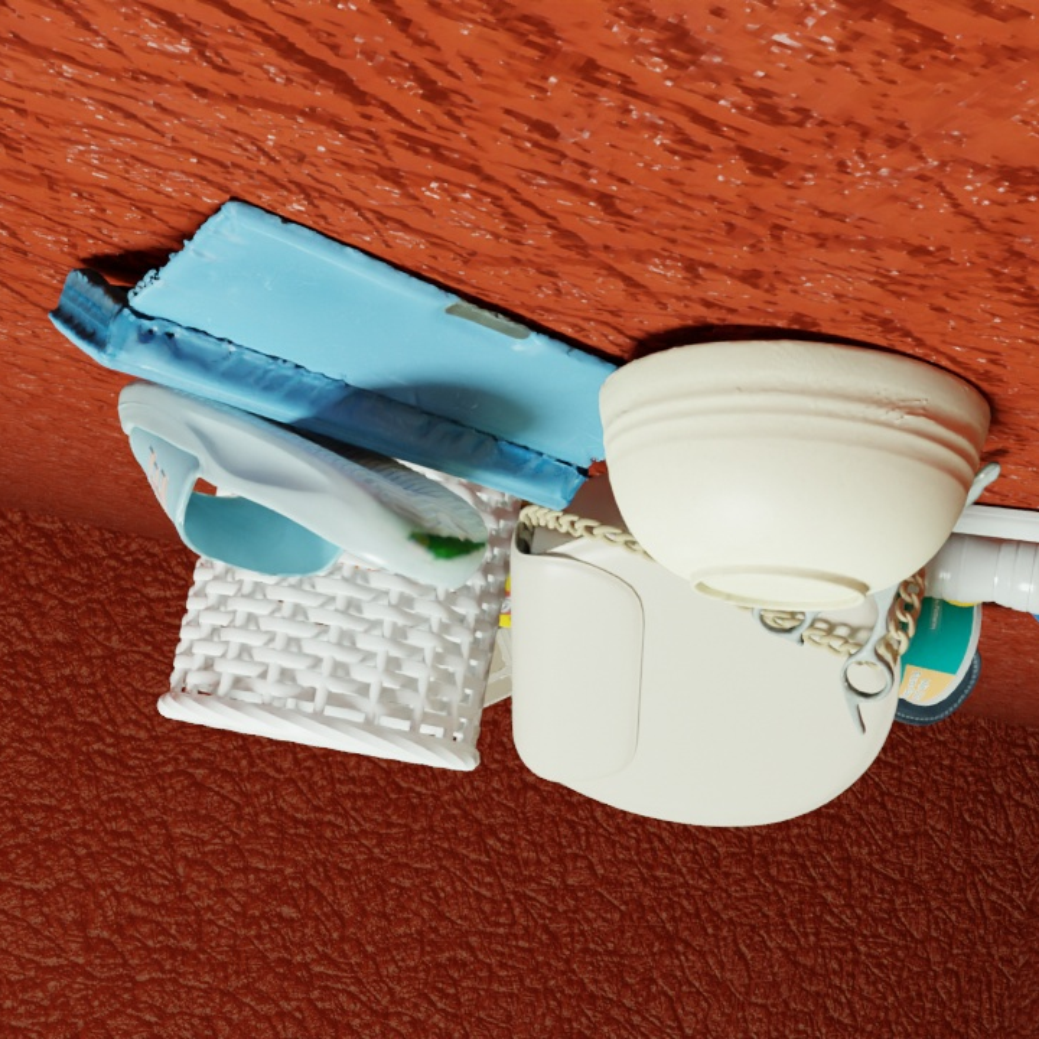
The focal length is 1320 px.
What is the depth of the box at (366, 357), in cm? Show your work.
Opposite edges: (64, 281), (603, 450)
Actual size across the line of sight ≈ 23.8 cm
Size in the image = √((603 - 64)² + (450 - 281)²) = 565 px
Distance from the camera = focal length × actual size / size in the image = 1320 × 23.8 / 565 = 55.6 cm
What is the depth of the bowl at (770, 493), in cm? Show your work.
Opposite edges: (605, 464), (982, 464)
Actual size across the line of sight ≈ 14.5 cm
Size in the image = 982 - 605 = 377 px
Distance from the camera = focal length × actual size / size in the image = 1320 × 14.5 / 377 = 50.8 cm
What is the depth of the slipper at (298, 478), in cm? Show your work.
Opposite edges: (123, 429), (487, 548)
Actual size across the line of sight ≈ 17.2 cm
Size in the image = √((487 - 123)² + (548 - 429)²) = 383 px
Distance from the camera = focal length × actual size / size in the image = 1320 × 17.2 / 383 = 59.3 cm
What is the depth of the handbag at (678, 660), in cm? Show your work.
Opposite edges: (508, 658), (893, 723)
Actual size across the line of sight ≈ 21.0 cm
Size in the image = √((893 - 508)² + (723 - 658)²) = 390 px
Distance from the camera = focal length × actual size / size in the image = 1320 × 21.0 / 390 = 71.1 cm
